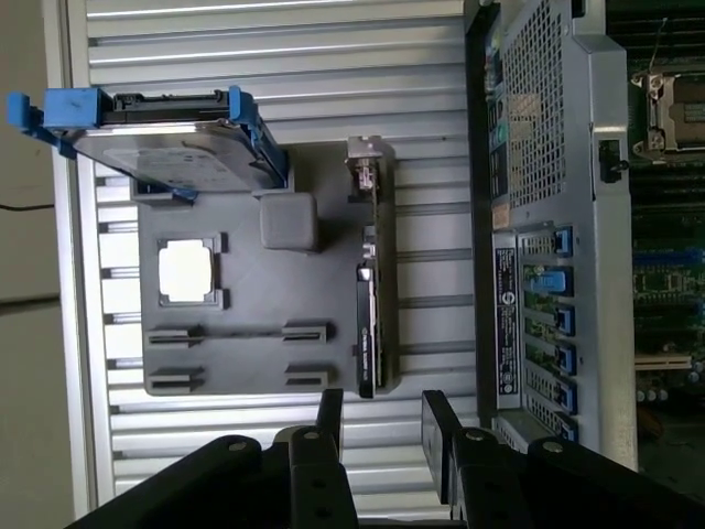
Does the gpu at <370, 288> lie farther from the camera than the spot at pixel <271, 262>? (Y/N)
N
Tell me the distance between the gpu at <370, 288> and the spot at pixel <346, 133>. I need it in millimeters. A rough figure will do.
150 mm
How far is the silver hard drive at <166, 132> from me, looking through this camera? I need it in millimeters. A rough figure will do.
219 mm
